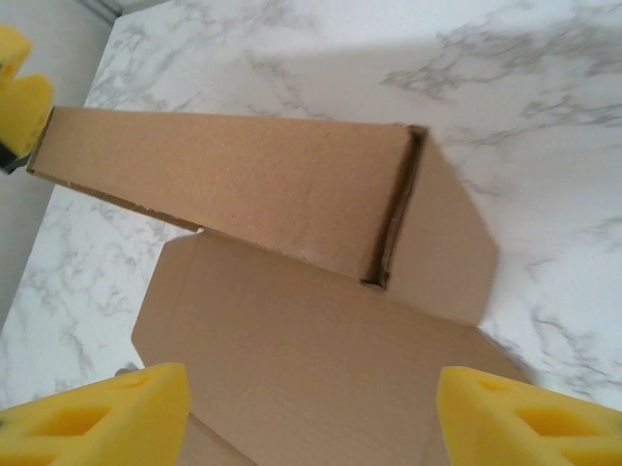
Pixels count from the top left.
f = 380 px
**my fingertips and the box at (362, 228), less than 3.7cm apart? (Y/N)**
N

